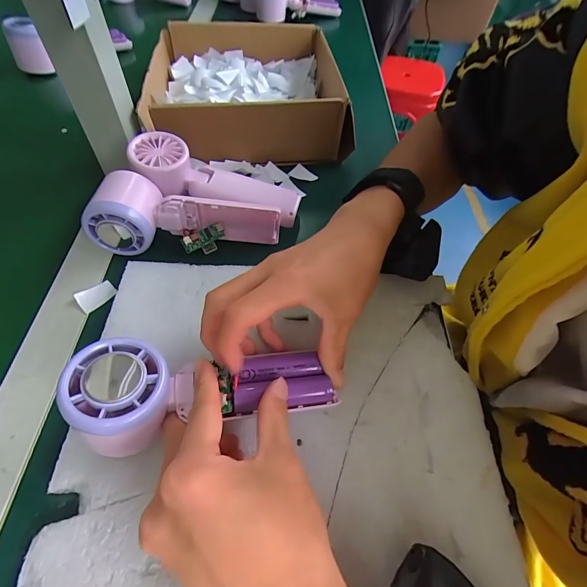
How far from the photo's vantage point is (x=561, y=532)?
0.810 feet

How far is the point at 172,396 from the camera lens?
0.707 feet

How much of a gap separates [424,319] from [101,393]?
246 millimetres

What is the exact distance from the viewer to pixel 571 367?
0.242m

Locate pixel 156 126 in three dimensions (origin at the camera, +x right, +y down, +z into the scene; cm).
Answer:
(-13.8, -16.8, 35.1)

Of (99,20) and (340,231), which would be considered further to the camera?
(99,20)

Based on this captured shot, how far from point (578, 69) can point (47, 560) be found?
1.382 ft

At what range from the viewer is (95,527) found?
200 millimetres

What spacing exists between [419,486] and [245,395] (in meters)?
0.124

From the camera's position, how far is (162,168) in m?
0.317

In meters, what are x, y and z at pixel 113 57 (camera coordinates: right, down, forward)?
(-0.163, -0.212, 0.314)

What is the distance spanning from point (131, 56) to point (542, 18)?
577 mm

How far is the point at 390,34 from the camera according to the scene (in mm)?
1271

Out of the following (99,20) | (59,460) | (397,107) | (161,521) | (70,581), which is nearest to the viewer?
(161,521)

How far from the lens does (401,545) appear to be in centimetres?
20.6

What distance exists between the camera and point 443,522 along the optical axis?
0.693 feet

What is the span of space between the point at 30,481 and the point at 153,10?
2.661ft

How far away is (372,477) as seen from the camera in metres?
0.224

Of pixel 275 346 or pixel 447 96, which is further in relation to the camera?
pixel 447 96

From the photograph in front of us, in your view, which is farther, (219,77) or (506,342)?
(219,77)

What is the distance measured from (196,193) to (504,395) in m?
0.319

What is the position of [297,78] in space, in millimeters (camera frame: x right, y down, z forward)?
(5, -298, 485)

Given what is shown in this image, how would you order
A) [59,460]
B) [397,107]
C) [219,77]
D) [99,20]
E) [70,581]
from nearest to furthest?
[70,581]
[59,460]
[99,20]
[219,77]
[397,107]
